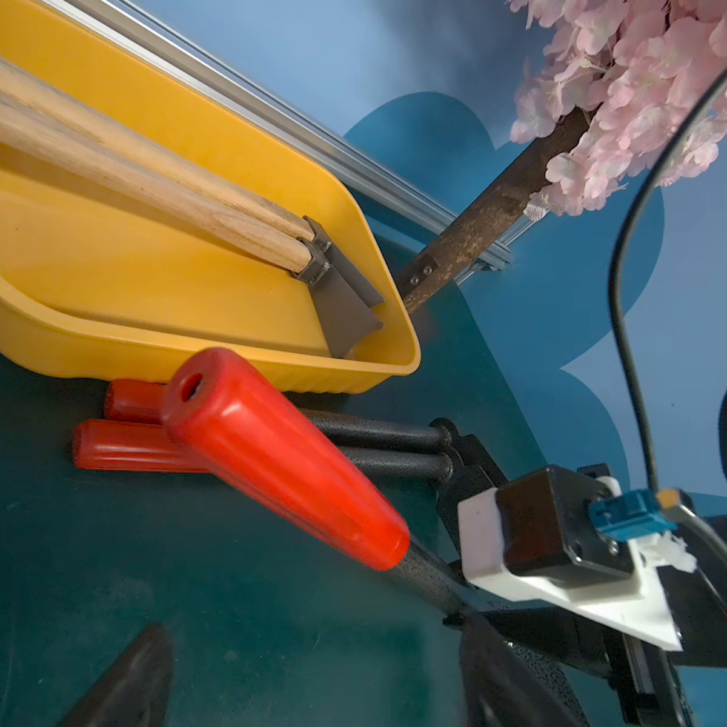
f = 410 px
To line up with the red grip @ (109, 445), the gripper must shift left.
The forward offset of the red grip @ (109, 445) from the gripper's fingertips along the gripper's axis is 12.0 centimetres.
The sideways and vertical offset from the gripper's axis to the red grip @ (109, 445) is 10.8 centimetres left and 3.2 centimetres down.
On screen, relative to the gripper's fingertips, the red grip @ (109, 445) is higher.
